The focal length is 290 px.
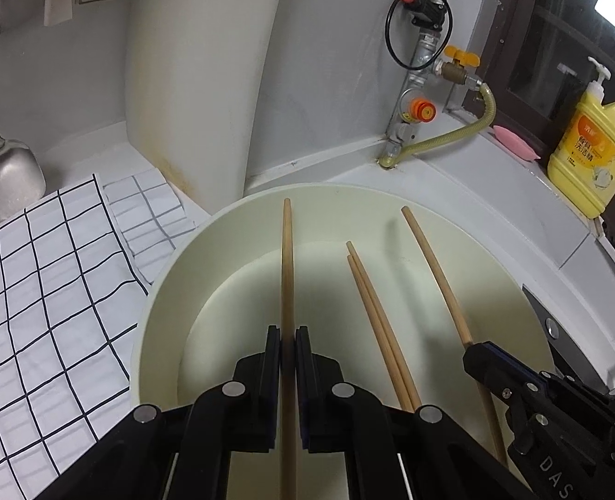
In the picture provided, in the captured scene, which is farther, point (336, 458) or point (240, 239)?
point (240, 239)

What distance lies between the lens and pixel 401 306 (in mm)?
227

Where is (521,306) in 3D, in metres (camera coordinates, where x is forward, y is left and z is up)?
(0.193, -0.189, -0.046)

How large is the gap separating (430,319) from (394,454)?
0.641 feet

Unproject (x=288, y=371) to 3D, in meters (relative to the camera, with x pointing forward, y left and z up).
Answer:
(0.109, 0.007, -0.050)

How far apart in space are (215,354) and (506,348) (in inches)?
9.56

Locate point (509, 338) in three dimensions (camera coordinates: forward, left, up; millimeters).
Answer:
(198, -183, -76)

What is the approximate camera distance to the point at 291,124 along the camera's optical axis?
27.3cm

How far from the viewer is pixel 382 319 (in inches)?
8.19

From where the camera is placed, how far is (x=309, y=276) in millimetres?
224

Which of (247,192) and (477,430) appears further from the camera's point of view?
(247,192)

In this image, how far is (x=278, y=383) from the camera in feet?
0.27

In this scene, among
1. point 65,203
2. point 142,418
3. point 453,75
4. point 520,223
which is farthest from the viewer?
point 520,223

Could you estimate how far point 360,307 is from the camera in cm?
21.6

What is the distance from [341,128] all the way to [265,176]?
0.454 feet

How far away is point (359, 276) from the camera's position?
0.23 meters

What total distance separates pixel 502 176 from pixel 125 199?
20.31 inches

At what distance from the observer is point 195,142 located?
0.805 feet

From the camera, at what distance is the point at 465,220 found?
419 mm

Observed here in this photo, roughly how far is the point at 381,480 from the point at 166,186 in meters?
0.32

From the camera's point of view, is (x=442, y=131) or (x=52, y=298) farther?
(x=442, y=131)

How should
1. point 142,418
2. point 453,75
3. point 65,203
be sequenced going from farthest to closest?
point 453,75
point 65,203
point 142,418

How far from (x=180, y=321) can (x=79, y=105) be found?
36.5 cm
